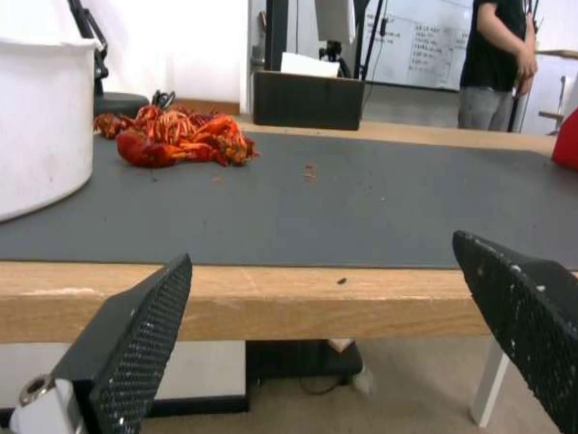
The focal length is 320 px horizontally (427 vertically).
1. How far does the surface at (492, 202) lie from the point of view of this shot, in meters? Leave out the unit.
0.326
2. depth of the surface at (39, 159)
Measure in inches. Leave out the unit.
8.2
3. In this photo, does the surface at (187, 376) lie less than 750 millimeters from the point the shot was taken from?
no
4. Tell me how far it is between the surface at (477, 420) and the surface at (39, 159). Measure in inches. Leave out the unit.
51.8
